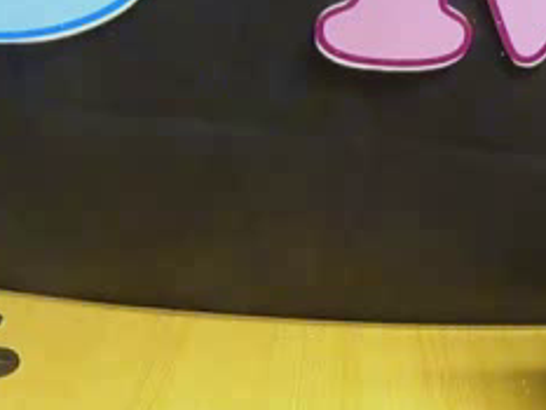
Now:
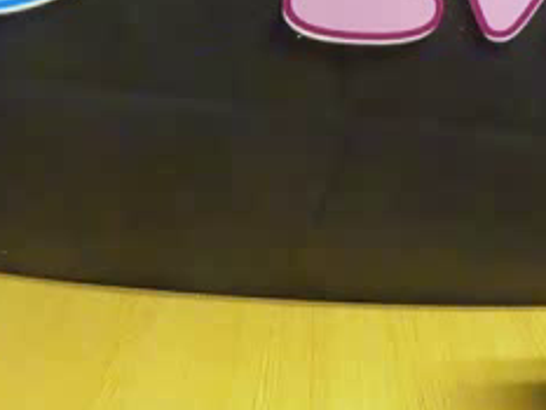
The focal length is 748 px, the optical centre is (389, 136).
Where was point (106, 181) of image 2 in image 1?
[141, 204]
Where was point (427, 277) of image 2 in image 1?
[457, 297]
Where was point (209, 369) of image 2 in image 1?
[242, 387]
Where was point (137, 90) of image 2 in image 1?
[172, 115]
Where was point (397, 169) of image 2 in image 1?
[427, 192]
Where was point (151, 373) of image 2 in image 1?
[185, 392]
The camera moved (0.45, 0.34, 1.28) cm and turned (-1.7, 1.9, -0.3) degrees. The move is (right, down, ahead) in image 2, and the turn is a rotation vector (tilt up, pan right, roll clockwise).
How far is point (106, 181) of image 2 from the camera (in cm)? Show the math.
Same point in image 1: (141, 204)
Lens distortion: too large to triangulate
Depth ~ 57.7 cm
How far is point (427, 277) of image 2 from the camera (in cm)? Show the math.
Same point in image 1: (457, 297)
Lens distortion: too large to triangulate
Depth ~ 66.6 cm
